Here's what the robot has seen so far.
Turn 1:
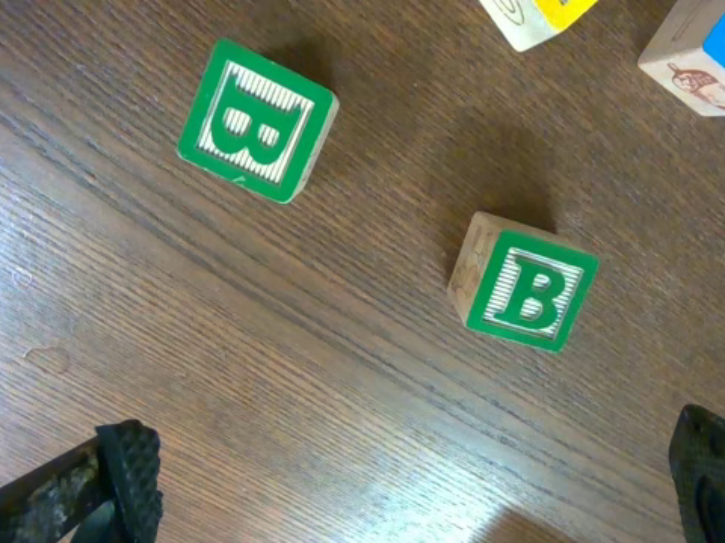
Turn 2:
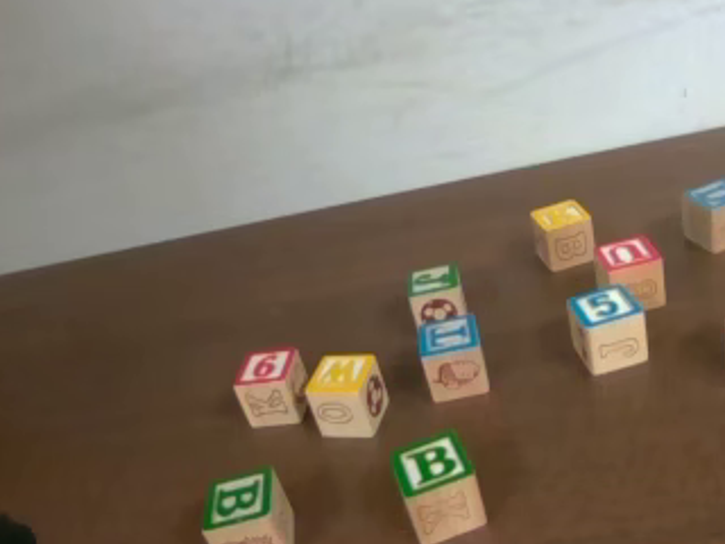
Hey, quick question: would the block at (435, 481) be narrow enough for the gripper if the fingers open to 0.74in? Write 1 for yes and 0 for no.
0
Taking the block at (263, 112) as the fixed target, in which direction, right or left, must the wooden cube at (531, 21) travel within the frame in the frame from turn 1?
left
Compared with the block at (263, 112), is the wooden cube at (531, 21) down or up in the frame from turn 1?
up
